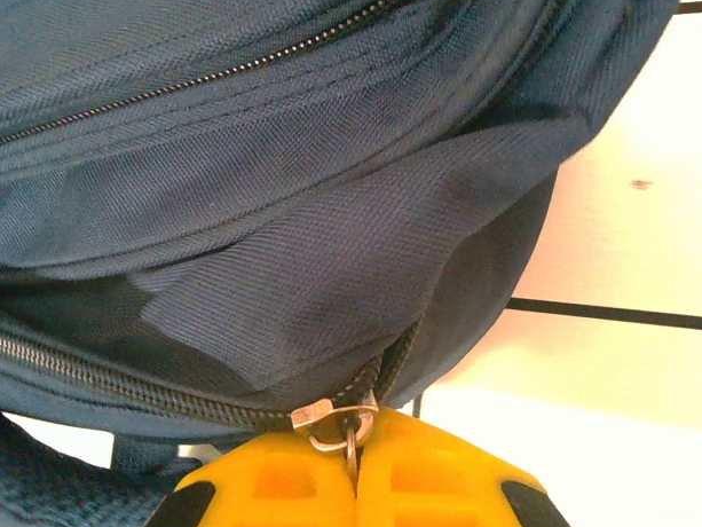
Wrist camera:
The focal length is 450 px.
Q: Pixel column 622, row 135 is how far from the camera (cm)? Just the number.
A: 14.6
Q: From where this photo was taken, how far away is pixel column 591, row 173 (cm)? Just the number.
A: 14.7
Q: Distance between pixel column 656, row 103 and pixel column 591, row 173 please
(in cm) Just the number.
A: 2.9
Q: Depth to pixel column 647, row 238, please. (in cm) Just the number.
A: 14.0
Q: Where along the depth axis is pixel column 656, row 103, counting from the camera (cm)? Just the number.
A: 14.4
